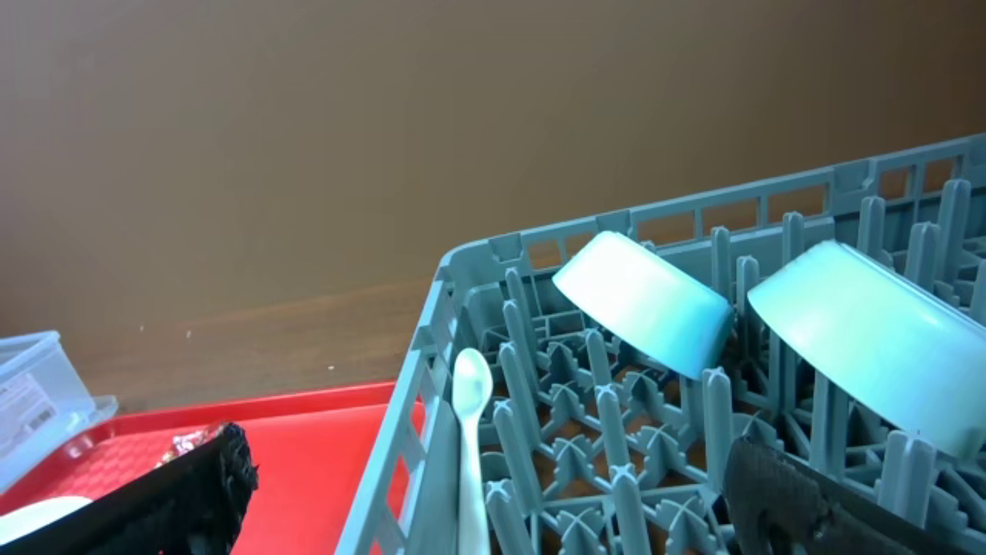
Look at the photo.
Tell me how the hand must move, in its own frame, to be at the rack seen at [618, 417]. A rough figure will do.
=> Right 7 centimetres; down 10 centimetres; forward 14 centimetres
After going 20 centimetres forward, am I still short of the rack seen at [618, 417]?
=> No
